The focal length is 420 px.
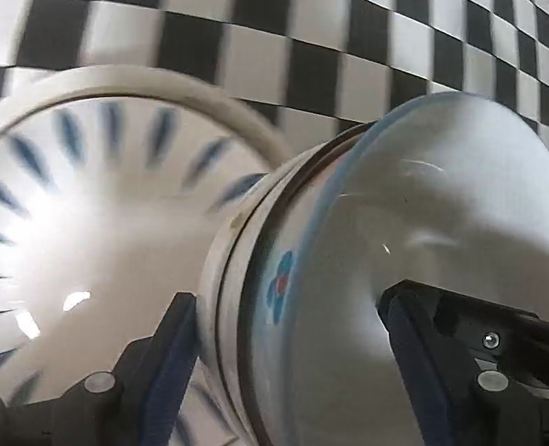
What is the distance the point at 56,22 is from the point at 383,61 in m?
0.20

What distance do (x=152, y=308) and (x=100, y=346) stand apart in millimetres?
36

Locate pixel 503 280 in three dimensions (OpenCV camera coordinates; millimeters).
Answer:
(87, 24, 143)

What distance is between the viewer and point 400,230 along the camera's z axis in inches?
5.59

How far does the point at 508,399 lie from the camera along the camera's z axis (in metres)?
0.07

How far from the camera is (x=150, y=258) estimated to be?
0.21m

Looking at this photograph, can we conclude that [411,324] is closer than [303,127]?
Yes

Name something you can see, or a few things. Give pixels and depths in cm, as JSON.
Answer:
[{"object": "large plate", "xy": [52, 243], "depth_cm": 19.0}]

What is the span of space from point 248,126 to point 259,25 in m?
0.08

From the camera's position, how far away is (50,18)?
187 mm

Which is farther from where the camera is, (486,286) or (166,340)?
(486,286)

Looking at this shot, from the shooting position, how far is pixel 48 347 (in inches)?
7.48

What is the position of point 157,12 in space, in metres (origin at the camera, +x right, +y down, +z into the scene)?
(-0.068, -0.117, 0.209)

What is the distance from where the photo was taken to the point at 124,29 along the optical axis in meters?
0.20

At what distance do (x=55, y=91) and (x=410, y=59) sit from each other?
224 millimetres

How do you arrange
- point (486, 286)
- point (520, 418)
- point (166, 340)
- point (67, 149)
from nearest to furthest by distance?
1. point (520, 418)
2. point (166, 340)
3. point (486, 286)
4. point (67, 149)

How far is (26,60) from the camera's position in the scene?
18.4 cm

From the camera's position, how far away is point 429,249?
0.473ft
